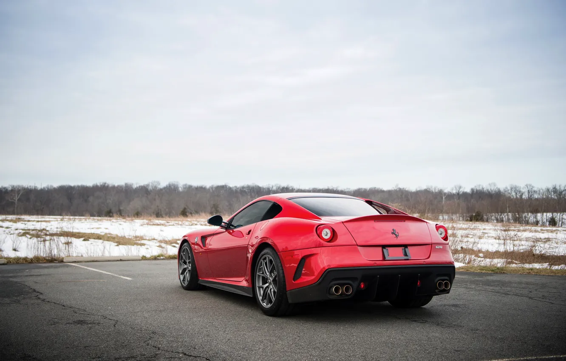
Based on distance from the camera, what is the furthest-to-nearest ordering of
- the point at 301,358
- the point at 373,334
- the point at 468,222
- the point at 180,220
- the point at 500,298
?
1. the point at 180,220
2. the point at 468,222
3. the point at 500,298
4. the point at 373,334
5. the point at 301,358

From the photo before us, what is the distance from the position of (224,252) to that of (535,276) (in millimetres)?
6420

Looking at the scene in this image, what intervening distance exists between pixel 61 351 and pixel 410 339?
280 centimetres

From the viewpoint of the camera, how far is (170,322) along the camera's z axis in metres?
4.53

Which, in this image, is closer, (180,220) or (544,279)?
(544,279)

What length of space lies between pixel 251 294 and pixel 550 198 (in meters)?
75.4

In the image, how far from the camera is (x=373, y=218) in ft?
14.9

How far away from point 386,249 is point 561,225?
1854 inches

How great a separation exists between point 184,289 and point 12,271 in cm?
501

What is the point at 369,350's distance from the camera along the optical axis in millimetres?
3469

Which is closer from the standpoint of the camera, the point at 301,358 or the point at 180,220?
the point at 301,358

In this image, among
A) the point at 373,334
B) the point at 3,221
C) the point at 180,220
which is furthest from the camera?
the point at 180,220

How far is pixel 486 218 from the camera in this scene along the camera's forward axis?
185 feet

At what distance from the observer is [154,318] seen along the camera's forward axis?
15.5ft

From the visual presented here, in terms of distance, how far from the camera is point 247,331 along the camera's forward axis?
4160 millimetres

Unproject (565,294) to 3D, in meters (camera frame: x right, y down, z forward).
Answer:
(3.98, 1.61, 6.36)

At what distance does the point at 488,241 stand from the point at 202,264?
59.0ft

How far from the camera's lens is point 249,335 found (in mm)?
3973

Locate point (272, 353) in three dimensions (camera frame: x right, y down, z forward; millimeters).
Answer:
(-82, 1305, 3398)

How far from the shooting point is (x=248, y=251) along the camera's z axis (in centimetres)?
530

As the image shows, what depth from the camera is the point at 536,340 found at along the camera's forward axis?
374 cm

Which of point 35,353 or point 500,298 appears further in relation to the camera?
point 500,298

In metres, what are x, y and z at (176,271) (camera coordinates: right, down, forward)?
(-2.36, 2.00, 9.95)
